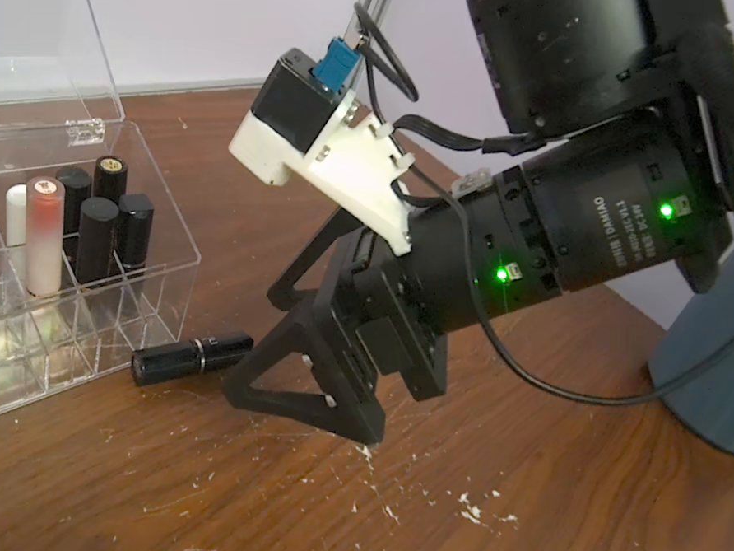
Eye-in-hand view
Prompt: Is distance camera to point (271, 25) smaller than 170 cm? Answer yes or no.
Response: yes

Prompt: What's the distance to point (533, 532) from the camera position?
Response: 36.4 cm

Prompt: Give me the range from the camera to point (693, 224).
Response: 22.5 cm

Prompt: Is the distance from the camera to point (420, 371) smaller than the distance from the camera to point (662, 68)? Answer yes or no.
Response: no

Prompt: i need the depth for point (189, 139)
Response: 53.0 cm

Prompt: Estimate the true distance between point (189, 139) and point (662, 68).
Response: 42.6 cm

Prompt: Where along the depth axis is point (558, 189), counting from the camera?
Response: 23.5 cm

